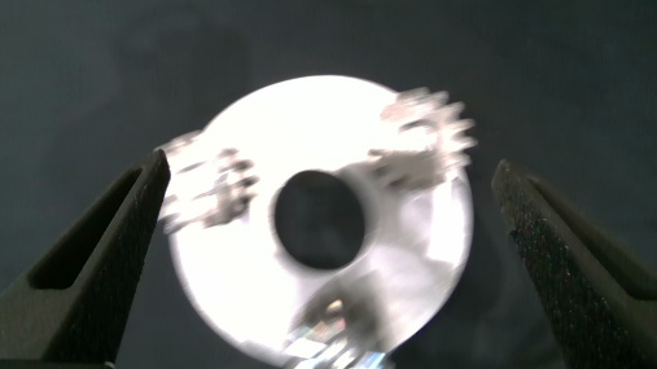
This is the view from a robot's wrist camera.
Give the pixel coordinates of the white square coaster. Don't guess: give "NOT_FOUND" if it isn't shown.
NOT_FOUND
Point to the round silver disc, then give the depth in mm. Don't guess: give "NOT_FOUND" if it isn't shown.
(328,254), 201 mm
